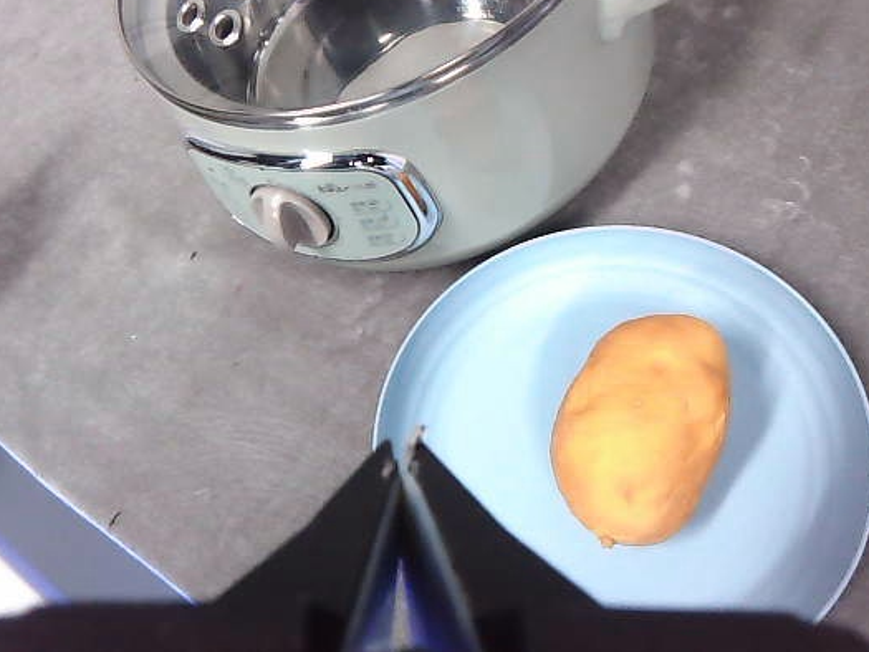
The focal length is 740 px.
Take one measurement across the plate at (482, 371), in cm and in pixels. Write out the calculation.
Real span ≈ 19.5 cm
Opposite edges: (463, 278), (858, 559)
Span in the image = √((858 − 463)² + (559 − 278)²) = 485 px
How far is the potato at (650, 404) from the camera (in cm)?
28.7
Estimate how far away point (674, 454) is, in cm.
27.0
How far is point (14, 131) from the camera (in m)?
0.56
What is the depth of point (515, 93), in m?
0.29
